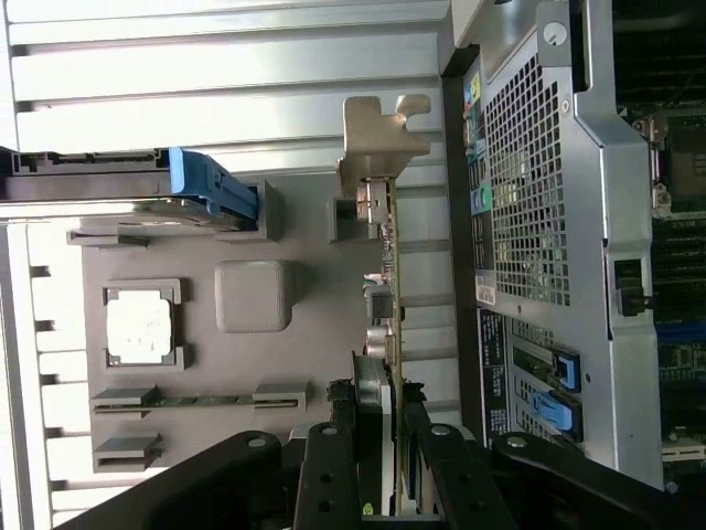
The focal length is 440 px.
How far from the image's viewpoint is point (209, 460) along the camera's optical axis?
0.301 feet

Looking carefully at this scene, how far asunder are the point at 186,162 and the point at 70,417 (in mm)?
269

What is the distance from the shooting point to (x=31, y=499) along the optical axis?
0.32 m

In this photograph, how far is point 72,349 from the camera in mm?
317

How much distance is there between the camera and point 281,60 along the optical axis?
1.023 feet

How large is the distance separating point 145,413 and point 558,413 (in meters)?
0.25

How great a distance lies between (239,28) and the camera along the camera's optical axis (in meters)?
0.31

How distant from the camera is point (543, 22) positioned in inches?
6.42

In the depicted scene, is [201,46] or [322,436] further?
[201,46]

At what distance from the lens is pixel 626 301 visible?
0.15 m

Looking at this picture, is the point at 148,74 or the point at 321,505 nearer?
the point at 321,505

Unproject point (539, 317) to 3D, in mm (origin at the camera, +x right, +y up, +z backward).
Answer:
(89, -22, -206)

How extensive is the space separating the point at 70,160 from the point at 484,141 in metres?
0.22

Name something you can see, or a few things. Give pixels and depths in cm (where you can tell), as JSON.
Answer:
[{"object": "holder", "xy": [299, 332], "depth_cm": 31.3}, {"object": "case", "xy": [530, 199], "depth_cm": 20.9}, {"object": "beige metal bracket", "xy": [381, 137], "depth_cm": 13.1}, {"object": "gpu", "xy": [388, 277]}]

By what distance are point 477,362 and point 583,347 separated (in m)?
0.14

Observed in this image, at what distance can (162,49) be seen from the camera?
1.021ft

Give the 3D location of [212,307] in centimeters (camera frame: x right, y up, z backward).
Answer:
(-10.0, -2.6, -31.0)

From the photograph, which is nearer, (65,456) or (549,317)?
(549,317)
